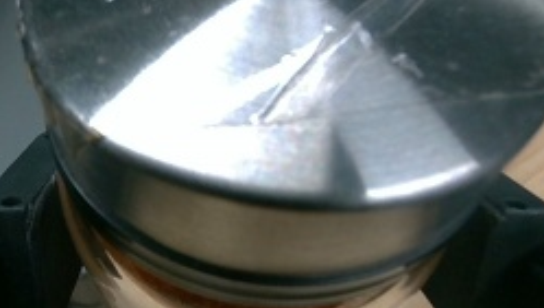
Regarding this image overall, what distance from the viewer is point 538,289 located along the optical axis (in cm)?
8.1

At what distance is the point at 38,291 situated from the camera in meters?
0.071

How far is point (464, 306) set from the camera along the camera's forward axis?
0.087 metres

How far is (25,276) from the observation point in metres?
0.069
